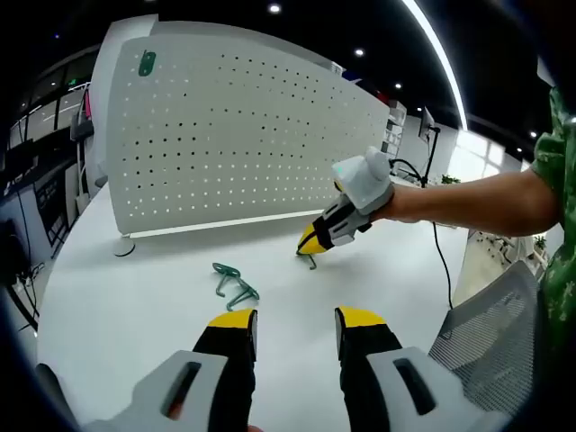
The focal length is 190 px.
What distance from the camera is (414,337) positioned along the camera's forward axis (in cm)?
19.7

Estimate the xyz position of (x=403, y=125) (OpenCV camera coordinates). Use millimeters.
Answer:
(3283, -2815, 4429)

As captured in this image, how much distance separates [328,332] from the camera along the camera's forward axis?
0.675 feet

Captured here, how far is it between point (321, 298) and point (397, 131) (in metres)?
5.161

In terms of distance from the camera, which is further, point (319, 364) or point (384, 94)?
point (384, 94)

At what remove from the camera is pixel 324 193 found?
50.8cm

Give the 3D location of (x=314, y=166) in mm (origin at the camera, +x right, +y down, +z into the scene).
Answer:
(52, -129, 443)

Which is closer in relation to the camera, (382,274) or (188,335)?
(188,335)

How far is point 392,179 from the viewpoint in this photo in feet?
5.036

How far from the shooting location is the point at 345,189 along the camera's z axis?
9.60 inches

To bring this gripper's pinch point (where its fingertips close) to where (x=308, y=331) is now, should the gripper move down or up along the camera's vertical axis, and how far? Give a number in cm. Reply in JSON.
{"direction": "down", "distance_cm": 8.6}

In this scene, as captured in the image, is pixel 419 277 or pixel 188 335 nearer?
pixel 188 335

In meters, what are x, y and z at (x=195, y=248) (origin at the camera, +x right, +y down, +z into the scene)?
(-0.170, 0.050, 0.300)

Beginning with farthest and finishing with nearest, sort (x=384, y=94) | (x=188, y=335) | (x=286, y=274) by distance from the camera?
1. (x=384, y=94)
2. (x=286, y=274)
3. (x=188, y=335)

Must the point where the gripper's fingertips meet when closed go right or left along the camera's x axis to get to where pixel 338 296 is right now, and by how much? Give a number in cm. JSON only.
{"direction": "right", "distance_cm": 7.2}

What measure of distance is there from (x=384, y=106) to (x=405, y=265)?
0.477 metres

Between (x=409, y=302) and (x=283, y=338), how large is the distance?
0.225 meters

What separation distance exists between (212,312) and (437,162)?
18.783ft

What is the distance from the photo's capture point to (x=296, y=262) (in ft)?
1.062

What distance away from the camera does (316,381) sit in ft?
0.476

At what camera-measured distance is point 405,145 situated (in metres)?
4.433

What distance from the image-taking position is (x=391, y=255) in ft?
1.294

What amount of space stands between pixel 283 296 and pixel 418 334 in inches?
8.62

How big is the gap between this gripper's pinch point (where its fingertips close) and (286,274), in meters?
0.171

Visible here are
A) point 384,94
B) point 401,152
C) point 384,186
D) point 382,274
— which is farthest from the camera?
point 401,152

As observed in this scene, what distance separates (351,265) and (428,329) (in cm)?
19.4

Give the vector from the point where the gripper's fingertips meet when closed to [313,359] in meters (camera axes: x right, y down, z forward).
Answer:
(0.026, 0.104, 0.045)
